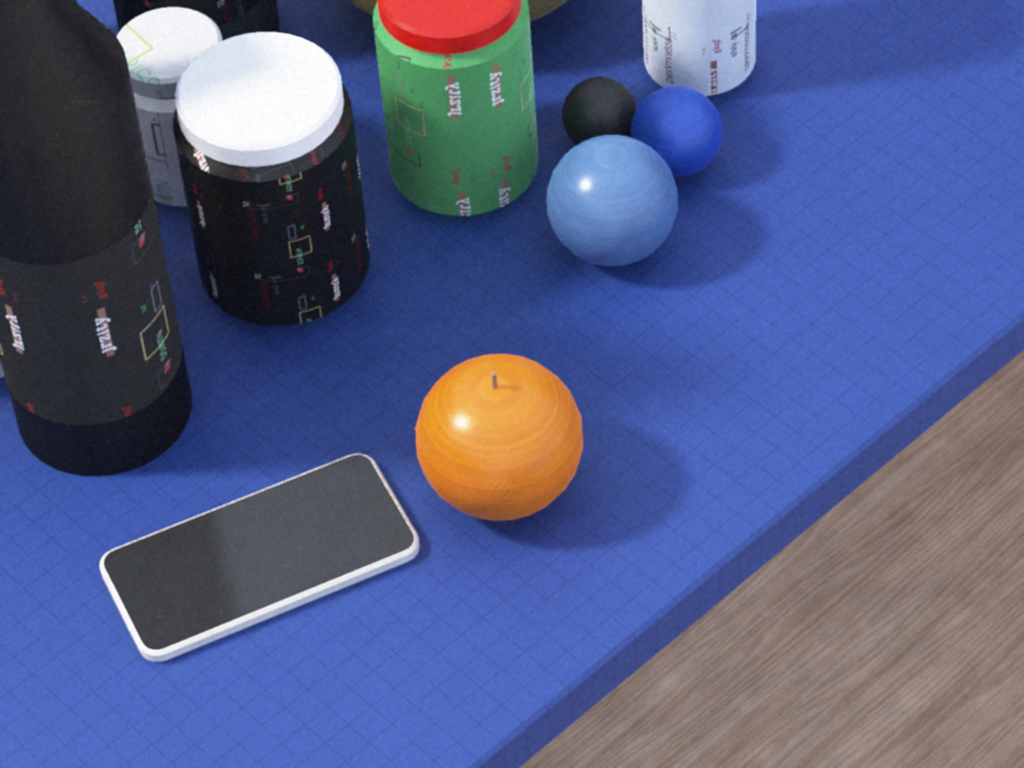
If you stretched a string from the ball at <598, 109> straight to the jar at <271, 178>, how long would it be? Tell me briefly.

Estimated: 0.21m.

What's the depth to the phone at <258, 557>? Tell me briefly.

About 1.61m from the camera.

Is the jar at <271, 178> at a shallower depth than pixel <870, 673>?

yep

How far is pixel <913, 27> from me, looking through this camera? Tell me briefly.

About 1.83m.

